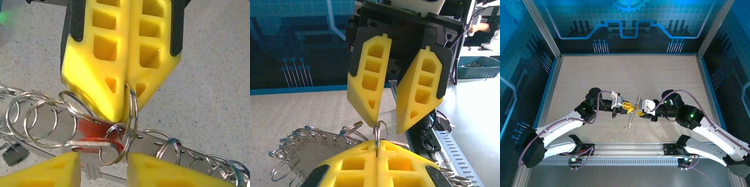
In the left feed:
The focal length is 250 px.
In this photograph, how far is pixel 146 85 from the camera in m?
0.10

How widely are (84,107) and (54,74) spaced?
31.9 cm

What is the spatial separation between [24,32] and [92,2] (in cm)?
38.4

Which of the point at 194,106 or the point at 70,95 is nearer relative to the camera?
the point at 70,95

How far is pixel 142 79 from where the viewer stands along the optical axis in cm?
10.4

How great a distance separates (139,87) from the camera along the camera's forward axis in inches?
4.17

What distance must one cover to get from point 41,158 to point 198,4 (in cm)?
57.4

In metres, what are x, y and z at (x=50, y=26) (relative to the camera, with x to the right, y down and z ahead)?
(-0.146, -0.130, 0.460)

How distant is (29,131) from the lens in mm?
116

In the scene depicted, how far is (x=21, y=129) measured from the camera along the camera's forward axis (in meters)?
0.12

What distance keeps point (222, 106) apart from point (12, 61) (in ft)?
1.32

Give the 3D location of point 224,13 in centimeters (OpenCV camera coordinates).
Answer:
(27.6, -22.2, 69.1)

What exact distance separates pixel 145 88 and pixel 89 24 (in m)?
0.04

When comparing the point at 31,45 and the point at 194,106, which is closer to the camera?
the point at 31,45

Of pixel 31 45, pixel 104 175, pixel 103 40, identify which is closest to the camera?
pixel 103 40

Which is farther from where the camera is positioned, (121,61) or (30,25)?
(30,25)

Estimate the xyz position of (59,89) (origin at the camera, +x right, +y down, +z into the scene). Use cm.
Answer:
(-10.9, -0.6, 39.8)

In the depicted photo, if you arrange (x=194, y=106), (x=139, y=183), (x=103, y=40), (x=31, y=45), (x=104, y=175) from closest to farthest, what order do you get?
1. (x=139, y=183)
2. (x=103, y=40)
3. (x=104, y=175)
4. (x=31, y=45)
5. (x=194, y=106)

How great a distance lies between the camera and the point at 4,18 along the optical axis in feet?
1.42

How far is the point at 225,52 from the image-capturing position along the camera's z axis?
0.60m

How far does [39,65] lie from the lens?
1.338 feet

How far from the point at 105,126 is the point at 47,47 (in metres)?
0.36

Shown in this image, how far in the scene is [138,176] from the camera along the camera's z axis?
0.07 m
